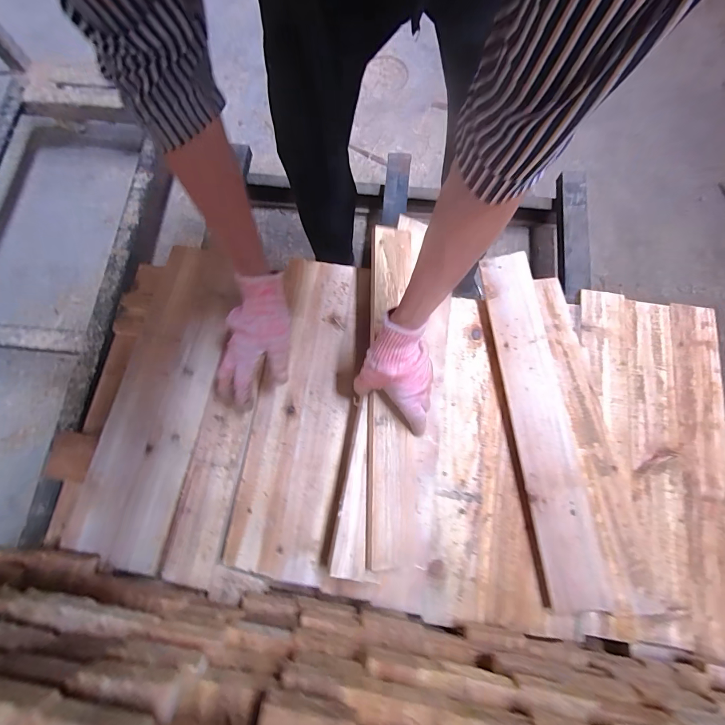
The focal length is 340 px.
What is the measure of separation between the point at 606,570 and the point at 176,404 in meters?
0.659

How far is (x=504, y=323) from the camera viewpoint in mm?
540

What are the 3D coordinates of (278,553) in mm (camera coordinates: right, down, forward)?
(-120, 273, 490)

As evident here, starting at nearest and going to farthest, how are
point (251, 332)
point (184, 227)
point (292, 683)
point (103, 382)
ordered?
1. point (292, 683)
2. point (251, 332)
3. point (103, 382)
4. point (184, 227)

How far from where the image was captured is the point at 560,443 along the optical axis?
0.484 meters

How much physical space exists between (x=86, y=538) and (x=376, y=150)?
1.187m

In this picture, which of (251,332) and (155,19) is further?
(251,332)

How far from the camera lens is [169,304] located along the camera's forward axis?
584mm

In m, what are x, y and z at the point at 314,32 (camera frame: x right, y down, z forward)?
(-0.057, -0.394, 0.407)

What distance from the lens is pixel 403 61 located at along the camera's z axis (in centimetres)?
118.8

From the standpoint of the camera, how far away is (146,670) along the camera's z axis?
276 mm

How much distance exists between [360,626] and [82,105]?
144.9cm

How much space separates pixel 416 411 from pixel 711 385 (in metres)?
0.482

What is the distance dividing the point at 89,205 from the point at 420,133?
107.3cm

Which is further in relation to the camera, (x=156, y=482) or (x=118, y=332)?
(x=118, y=332)

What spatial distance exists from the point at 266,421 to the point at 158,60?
1.395 feet

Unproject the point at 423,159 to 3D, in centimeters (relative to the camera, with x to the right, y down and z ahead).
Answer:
(19.3, -64.3, 108.2)

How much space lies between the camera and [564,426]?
1.607 feet

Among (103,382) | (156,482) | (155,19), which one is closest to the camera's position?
(155,19)

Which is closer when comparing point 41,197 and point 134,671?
point 134,671

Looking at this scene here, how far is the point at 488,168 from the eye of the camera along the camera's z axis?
24.7cm

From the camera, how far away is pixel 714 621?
45.9cm

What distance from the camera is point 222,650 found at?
335mm
